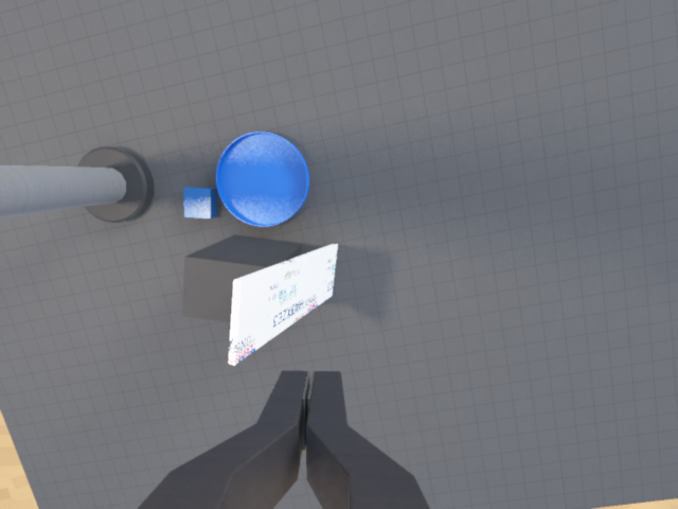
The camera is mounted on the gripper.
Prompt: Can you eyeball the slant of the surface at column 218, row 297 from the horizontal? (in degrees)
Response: 0 deg

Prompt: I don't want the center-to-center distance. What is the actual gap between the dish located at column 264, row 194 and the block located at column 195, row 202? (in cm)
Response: 0.8 centimeters

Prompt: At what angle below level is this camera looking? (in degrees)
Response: 78 deg

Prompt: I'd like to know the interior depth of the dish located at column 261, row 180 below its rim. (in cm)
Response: 1.3 centimeters

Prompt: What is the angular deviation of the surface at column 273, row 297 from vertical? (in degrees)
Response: 15 deg

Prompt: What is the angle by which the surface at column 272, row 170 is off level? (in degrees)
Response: 0 deg

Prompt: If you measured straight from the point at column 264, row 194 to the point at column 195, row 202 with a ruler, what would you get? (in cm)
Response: 8.1 centimeters

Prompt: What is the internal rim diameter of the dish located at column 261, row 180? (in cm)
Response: 10.6 centimeters

